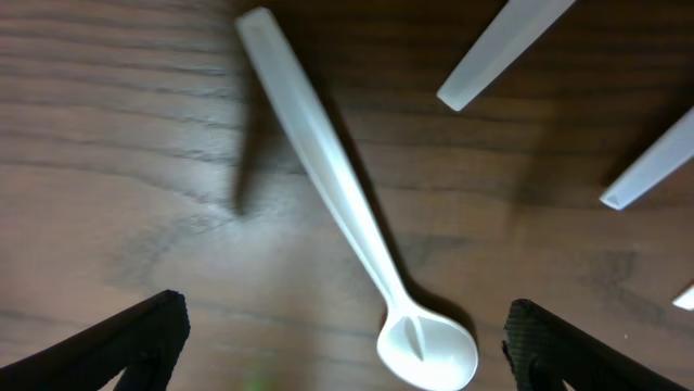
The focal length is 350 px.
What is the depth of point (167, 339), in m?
0.09
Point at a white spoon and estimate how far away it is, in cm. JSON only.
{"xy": [425, 345], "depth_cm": 14.0}
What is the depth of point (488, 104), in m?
0.09
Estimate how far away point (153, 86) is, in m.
0.09
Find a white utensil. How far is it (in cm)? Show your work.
Position in the image: (526, 16)
Endpoints: (487, 29), (515, 58)
Span in the image = sqrt((515 - 487)**2 + (58 - 29)**2) = 40 px
Real span ~ 1.0 cm
Distance = focal length * real span / span in the image = 350 * 1.0 / 40 = 8.8 cm
